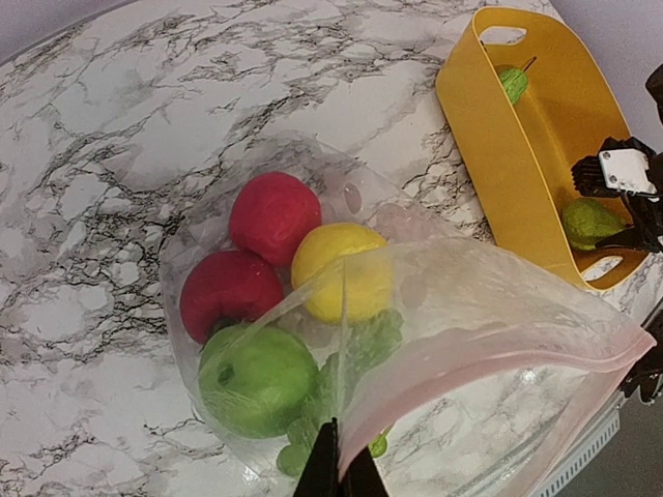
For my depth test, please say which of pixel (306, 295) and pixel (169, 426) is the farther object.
pixel (169, 426)

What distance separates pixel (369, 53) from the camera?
368 mm

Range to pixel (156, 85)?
309 mm

